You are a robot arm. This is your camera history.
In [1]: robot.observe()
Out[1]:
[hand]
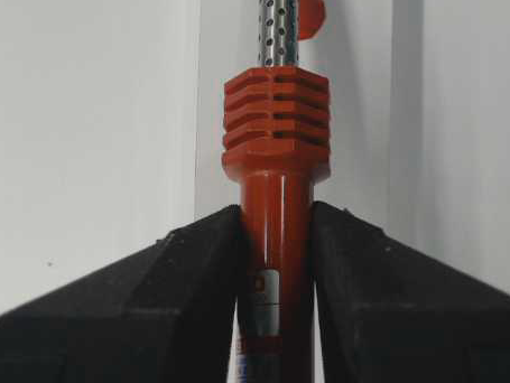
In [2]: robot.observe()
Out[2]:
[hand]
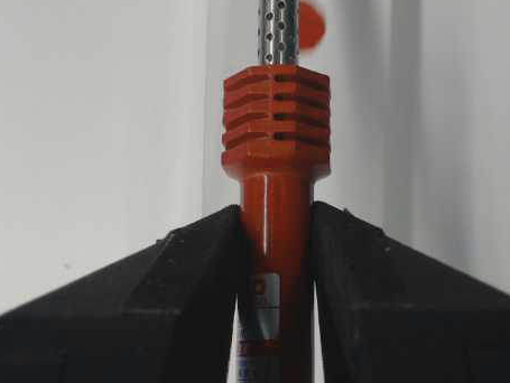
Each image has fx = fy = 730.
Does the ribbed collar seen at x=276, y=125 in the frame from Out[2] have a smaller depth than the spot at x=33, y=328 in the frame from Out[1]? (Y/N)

N.

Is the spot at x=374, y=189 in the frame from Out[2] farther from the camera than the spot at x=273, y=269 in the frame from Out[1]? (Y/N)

Y.

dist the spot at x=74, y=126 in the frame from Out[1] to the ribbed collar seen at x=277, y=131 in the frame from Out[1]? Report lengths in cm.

9.5

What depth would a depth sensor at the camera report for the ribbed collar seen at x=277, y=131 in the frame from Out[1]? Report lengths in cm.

15.1

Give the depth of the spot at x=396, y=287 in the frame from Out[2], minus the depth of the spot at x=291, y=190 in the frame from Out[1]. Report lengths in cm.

-6.0

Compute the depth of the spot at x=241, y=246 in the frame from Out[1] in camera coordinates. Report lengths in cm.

15.2

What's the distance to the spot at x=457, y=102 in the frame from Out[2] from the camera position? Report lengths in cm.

23.4

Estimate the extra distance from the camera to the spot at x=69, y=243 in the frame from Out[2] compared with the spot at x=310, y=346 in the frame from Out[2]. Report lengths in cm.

8.5

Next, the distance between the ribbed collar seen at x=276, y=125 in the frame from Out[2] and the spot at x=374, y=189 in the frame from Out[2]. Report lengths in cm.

8.9

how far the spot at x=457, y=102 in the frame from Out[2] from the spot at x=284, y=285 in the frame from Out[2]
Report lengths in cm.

11.6

